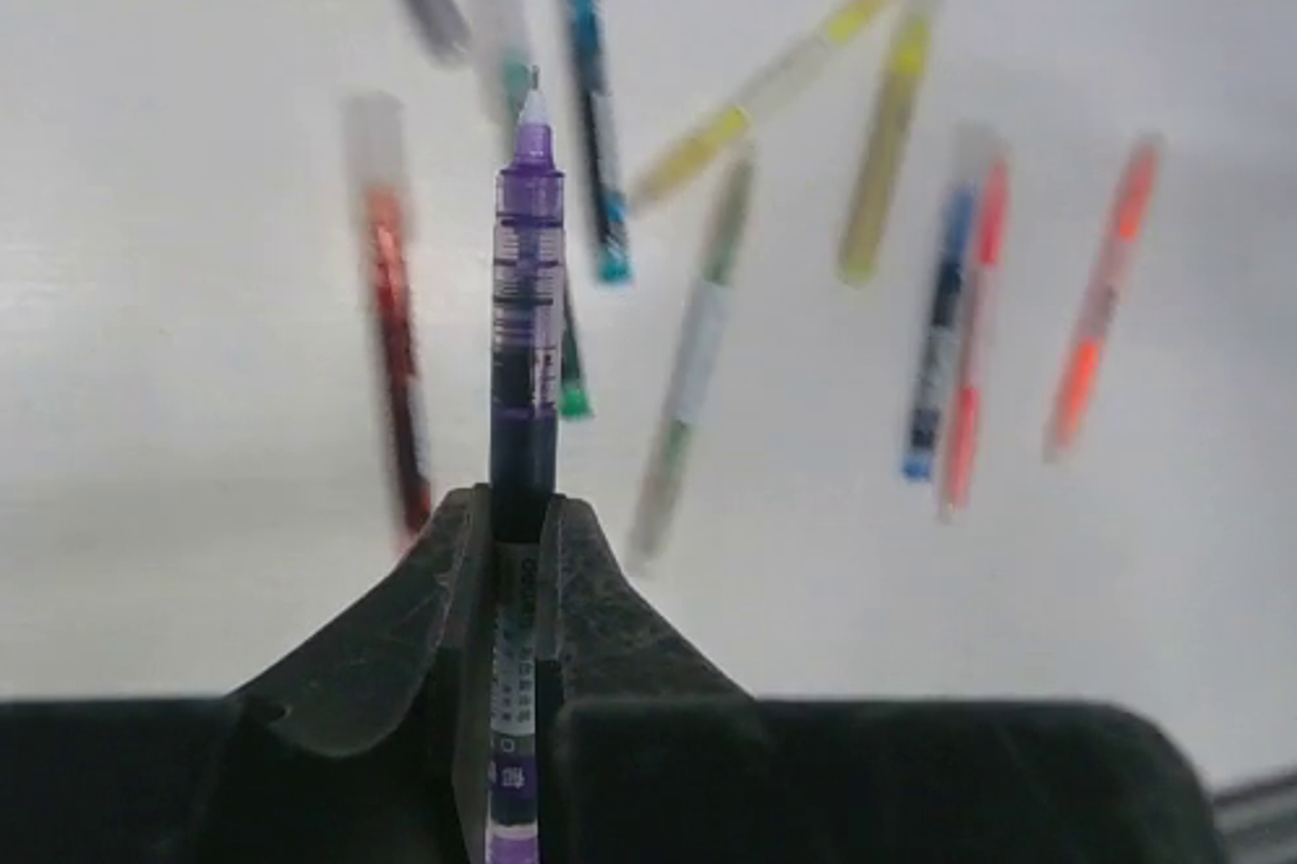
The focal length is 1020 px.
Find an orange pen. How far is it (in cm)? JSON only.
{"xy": [1081, 369], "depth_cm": 42.4}
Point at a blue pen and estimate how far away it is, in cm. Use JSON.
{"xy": [935, 374], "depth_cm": 38.5}
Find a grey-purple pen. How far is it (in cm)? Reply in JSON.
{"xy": [531, 257], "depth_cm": 12.9}
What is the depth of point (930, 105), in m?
0.39
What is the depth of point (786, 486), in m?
0.36
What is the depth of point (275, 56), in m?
0.29
